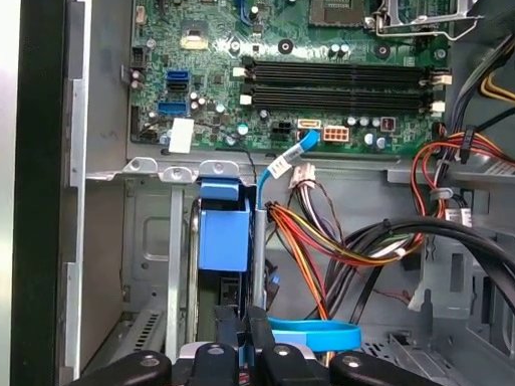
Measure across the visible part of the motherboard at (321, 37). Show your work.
Actual span ≈ 24.2 cm
Opposite edges: (133, 35), (448, 40)
Apparent span = sqrt((448 - 133)^2 + (40 - 35)^2) = 315 px
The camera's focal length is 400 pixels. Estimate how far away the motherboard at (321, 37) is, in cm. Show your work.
Depth = focal length * actual span / apparent span = 400 * 24.2 / 315 = 30.7 cm
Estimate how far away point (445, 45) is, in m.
0.299
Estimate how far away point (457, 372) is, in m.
0.272
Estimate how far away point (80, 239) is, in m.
0.165
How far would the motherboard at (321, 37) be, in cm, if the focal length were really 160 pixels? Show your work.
Depth = focal length * actual span / apparent span = 160 * 24.2 / 315 = 12.3 cm
